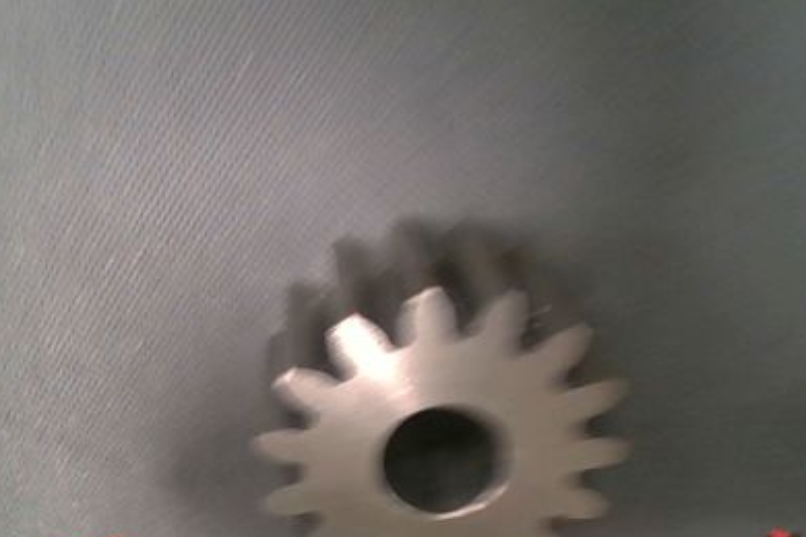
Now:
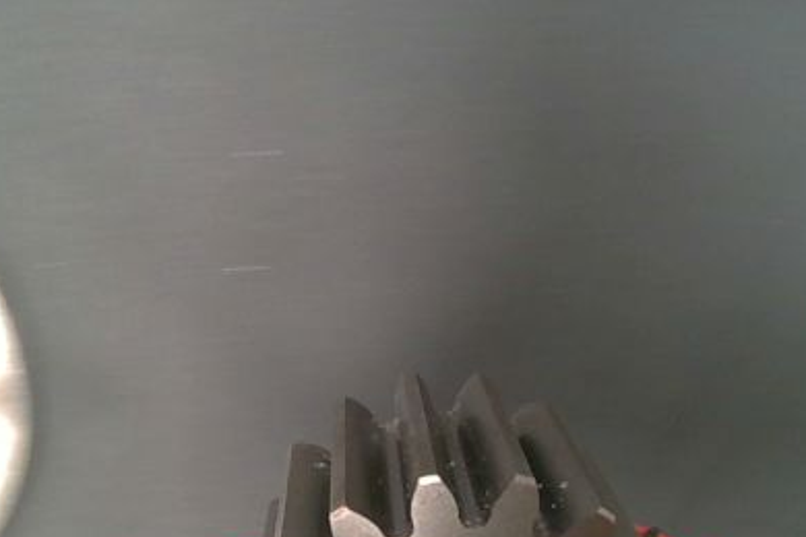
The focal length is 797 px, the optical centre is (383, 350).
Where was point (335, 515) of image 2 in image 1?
on the gripper
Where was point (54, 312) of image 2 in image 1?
out of view
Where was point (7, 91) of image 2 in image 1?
out of view
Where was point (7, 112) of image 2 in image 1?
out of view
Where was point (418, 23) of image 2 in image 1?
out of view
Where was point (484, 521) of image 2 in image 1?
on the gripper
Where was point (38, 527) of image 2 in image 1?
out of view
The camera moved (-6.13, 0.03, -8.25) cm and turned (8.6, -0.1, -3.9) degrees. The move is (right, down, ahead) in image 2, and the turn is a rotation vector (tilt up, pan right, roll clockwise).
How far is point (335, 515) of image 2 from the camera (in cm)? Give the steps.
In image 1: it moves with the camera, so can't triangulate
Depth ≈ 7.2 cm
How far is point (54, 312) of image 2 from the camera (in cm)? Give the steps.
In image 1: out of view, so can't triangulate
Depth ≈ 18.0 cm
